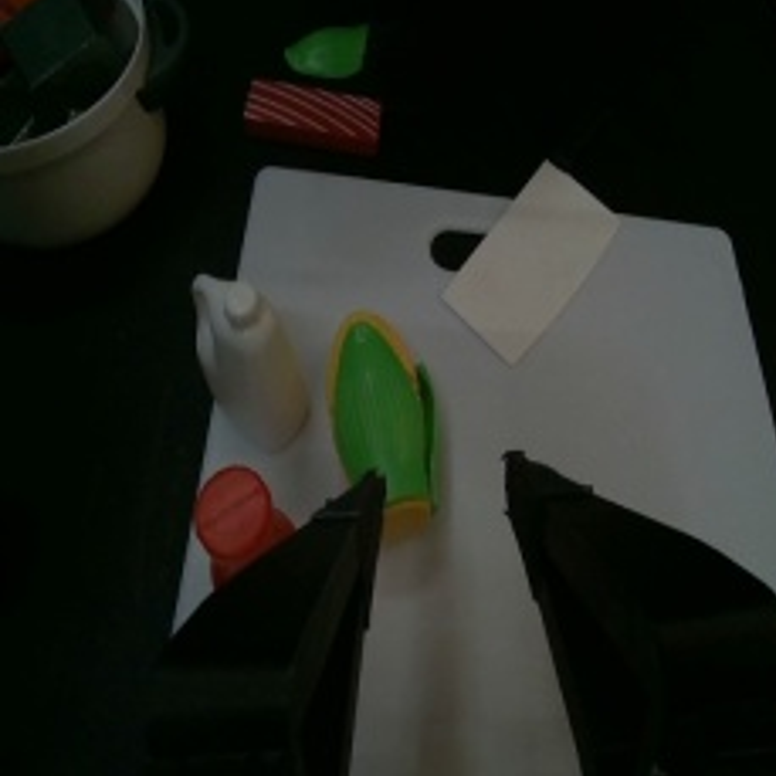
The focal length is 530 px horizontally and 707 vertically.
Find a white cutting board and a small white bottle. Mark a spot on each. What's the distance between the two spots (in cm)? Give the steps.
White cutting board: at (645, 408), depth: about 25.6 cm
Small white bottle: at (242, 343), depth: about 18.8 cm
Gap across the image: about 17.0 cm
Depth gap = 25.6 - 18.8 = 6.8 cm
Distance = sqrt(gap across the image^2 + depth gap^2) = sqrt(17.0^2 + 6.8^2) = 18.3 cm
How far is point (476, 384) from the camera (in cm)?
25.1
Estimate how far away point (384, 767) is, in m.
0.194
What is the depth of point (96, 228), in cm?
24.5
